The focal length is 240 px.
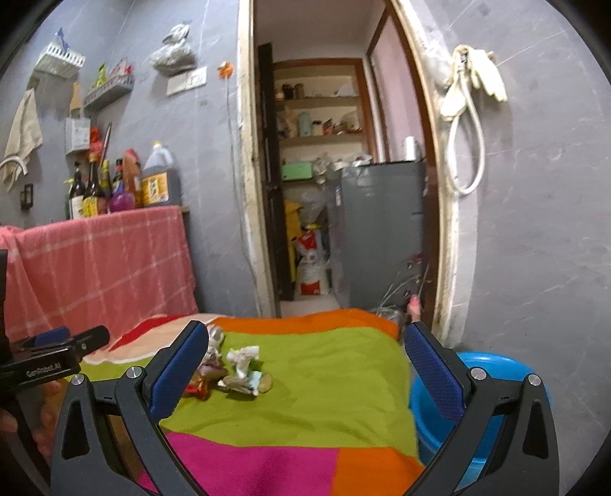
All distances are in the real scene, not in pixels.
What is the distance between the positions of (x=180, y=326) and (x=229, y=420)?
0.25 meters

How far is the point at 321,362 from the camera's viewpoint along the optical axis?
27.8 cm

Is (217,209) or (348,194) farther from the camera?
(348,194)

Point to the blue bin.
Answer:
(492,366)

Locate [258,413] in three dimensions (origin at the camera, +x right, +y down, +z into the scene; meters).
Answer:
(-0.047, 0.168, 0.203)

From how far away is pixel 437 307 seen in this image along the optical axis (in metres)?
0.86

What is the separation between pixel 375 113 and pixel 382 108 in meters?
0.13

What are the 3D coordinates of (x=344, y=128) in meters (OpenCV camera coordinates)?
(0.365, -1.118, 1.859)

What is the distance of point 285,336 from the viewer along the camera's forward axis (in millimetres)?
359

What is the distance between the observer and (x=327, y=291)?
5.745ft

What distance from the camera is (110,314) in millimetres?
345

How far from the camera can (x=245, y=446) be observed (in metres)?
0.16

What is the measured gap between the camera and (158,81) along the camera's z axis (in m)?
0.62

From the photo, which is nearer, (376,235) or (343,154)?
(376,235)

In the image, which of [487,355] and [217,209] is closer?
[487,355]

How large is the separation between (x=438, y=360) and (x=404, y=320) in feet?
3.56

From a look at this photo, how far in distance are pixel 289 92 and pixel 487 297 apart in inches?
84.40

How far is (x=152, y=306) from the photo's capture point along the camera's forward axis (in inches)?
19.41
